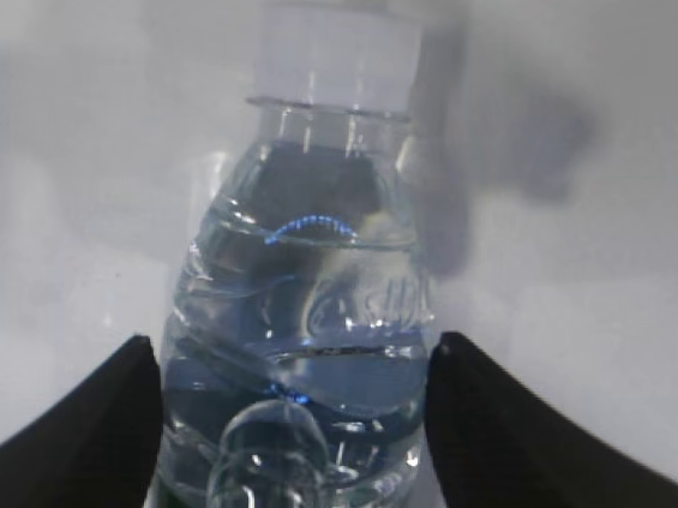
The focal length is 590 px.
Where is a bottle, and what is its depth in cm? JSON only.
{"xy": [295, 354], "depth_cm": 12.0}
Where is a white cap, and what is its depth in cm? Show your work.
Pixel: (337, 57)
Edges: (261, 46), (415, 69)
Size in pixels = sqrt((415 - 261)**2 + (69 - 46)**2) = 156 px
Actual size ~ 3.8 cm
Depth = focal length * actual size / size in pixels = 590 * 3.8 / 156 = 14.4 cm
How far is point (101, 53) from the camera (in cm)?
15.2
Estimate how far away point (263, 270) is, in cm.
13.4
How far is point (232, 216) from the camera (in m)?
0.147
